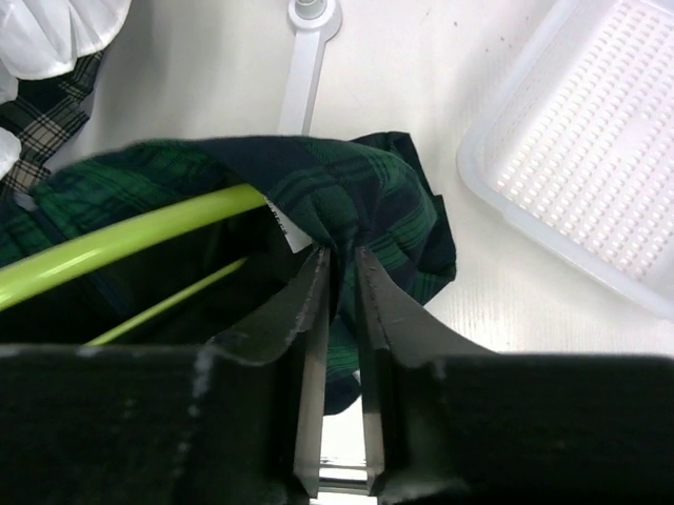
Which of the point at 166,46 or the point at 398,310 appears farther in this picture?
the point at 166,46

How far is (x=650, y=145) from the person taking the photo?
1.381ft

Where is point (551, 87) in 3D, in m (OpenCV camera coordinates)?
(0.232, -0.155, 0.438)

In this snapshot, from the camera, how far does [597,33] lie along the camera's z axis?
1.418 ft

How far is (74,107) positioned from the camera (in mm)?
467

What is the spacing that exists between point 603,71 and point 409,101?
21.1 cm

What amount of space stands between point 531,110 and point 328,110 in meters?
0.23

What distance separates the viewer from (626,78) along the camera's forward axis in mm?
429

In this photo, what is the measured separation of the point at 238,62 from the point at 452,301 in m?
0.38

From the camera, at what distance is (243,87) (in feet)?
1.64

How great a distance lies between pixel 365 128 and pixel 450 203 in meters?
0.13

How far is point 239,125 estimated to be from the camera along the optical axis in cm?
49.1

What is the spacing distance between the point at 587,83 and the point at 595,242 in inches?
6.78

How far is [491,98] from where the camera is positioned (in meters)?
0.46

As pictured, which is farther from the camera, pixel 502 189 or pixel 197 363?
pixel 502 189

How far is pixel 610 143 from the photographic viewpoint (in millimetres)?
426

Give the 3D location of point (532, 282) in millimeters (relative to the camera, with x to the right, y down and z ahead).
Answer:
(206, 56, 422)

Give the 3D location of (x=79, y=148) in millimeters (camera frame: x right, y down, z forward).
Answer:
(-323, -99, 496)

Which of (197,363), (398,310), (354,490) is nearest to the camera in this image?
(197,363)

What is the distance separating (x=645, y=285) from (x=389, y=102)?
33.7 centimetres

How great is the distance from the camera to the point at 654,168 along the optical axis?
41.9cm

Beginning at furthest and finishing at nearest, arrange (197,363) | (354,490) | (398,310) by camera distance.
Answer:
(354,490) > (398,310) > (197,363)

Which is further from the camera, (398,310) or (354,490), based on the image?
(354,490)
